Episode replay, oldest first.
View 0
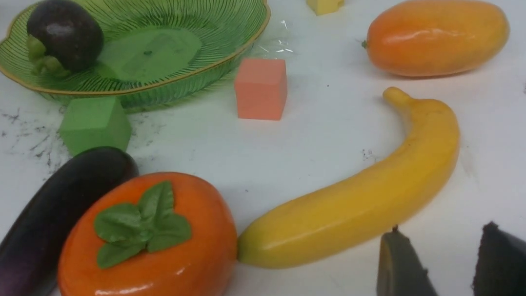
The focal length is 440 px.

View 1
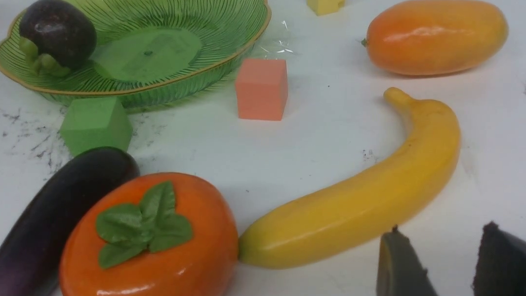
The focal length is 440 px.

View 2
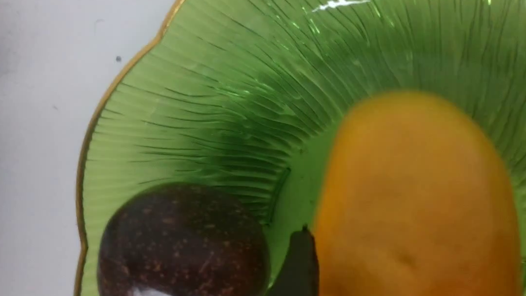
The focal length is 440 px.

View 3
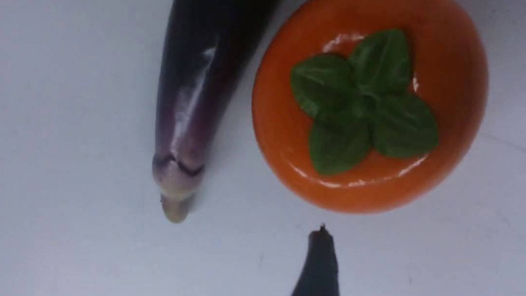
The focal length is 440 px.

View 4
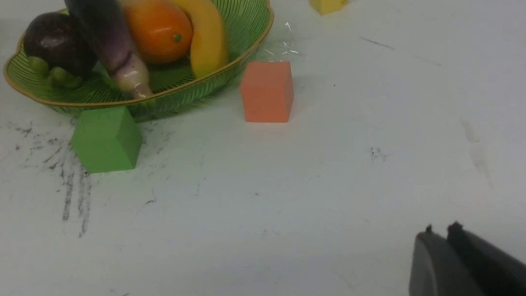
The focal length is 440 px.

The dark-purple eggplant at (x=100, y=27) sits 0.367 m from the camera.
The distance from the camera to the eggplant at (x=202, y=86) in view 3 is 0.195 m.
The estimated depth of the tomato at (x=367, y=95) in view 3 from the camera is 0.152 m.
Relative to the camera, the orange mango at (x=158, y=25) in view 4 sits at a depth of 0.398 m.
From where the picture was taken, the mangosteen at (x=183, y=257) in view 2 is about 0.153 m away.
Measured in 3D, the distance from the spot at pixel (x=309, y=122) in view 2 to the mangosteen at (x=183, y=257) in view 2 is 0.087 m.
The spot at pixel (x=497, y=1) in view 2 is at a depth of 0.161 m.
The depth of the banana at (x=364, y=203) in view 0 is 0.249 m.
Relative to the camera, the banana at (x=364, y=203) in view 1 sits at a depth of 0.249 m.
